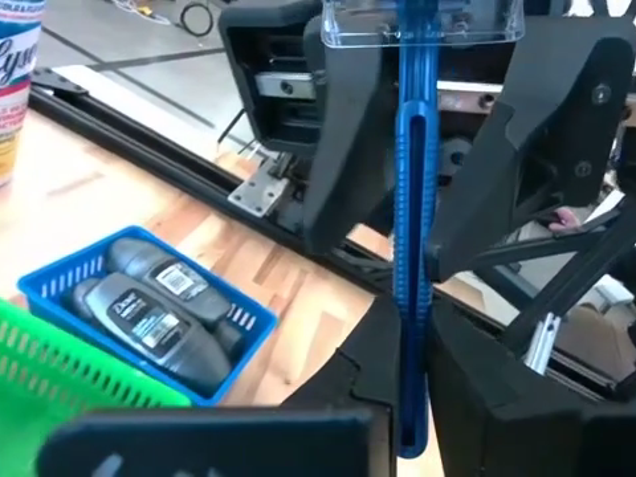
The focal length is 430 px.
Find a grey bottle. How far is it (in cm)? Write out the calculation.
Location: (115, 302)
Edge pixels: (84, 282), (228, 374)
Apparent size = sqrt((228 - 84)^2 + (374 - 282)^2) = 171 px
Actual size ≈ 12.3 cm
Depth = focal length * actual size / apparent size = 430 * 12.3 / 171 = 30.9 cm
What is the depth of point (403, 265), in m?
0.101
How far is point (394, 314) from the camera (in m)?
0.094
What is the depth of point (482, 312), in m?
0.654
